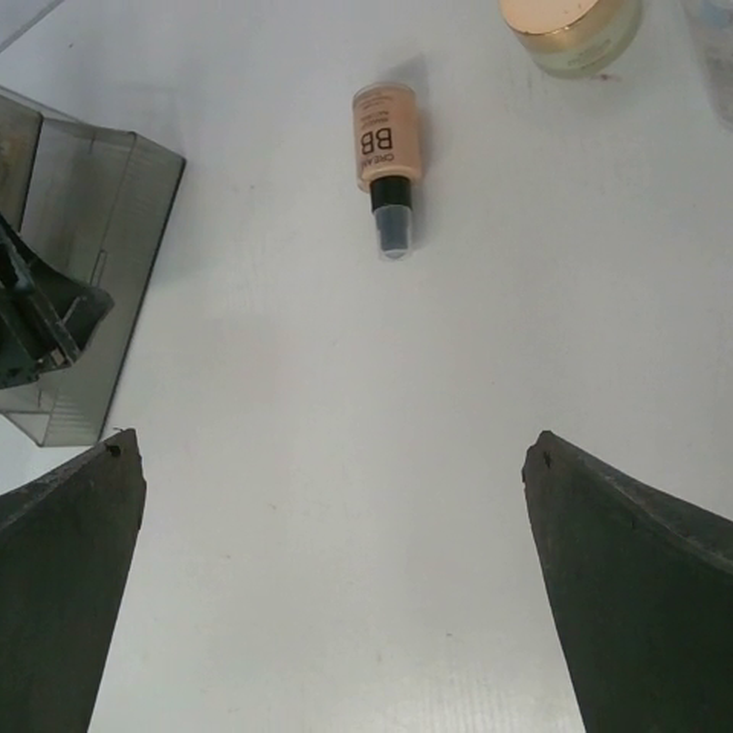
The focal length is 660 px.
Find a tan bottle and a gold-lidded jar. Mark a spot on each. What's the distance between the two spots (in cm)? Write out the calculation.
Tan bottle: pixel (387, 129), depth ~ 35.6 cm
Gold-lidded jar: pixel (576, 34), depth ~ 29.6 cm
Difference in the image plane ~ 8.5 cm
Depth difference = 35.6 - 29.6 = 6.0 cm
Distance = sqrt(difference in the image plane**2 + depth difference**2) = sqrt(8.5**2 + 6.0**2) = 10.4 cm
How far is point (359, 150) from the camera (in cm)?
36.6
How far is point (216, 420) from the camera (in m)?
0.458
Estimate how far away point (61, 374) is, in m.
0.520
